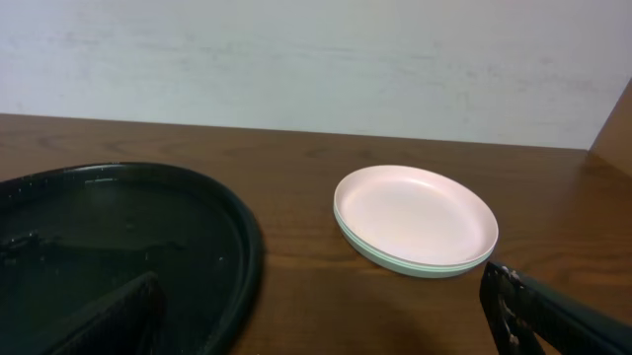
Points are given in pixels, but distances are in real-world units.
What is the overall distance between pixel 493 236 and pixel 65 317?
407 millimetres

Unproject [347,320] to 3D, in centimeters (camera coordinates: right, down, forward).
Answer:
(2.9, 12.3, 27.2)

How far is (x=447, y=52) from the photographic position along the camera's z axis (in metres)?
0.54

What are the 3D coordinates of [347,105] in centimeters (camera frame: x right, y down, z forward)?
(6.2, -13.0, 58.5)

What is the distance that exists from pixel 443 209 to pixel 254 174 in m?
0.26

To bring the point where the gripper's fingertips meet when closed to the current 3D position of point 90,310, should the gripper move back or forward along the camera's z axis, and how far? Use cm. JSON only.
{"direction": "back", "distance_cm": 2.5}

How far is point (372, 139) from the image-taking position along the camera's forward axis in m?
0.60

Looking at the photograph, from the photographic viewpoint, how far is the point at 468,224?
382 mm

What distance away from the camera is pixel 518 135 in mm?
619

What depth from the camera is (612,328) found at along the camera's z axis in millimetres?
58

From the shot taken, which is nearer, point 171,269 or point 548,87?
point 171,269

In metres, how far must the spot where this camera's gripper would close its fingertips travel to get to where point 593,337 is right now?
0.06

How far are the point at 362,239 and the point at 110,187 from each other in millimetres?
324

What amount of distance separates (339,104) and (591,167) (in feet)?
1.52

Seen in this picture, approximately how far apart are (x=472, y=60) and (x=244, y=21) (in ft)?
1.27

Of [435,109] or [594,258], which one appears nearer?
[594,258]

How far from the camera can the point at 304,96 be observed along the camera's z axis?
57.6 centimetres

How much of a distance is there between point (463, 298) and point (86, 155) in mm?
541

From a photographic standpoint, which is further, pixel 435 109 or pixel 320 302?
pixel 435 109

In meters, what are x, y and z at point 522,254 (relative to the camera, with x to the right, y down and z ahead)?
(0.235, 0.088, 0.356)

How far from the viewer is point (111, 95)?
22.49 inches

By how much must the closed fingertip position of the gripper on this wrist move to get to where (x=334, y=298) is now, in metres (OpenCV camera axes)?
(0.019, 0.076, 0.196)

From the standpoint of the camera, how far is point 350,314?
278 millimetres

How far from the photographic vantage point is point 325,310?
0.915 feet

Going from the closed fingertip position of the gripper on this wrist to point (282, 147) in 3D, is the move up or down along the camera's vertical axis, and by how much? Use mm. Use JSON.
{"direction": "up", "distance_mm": 84}
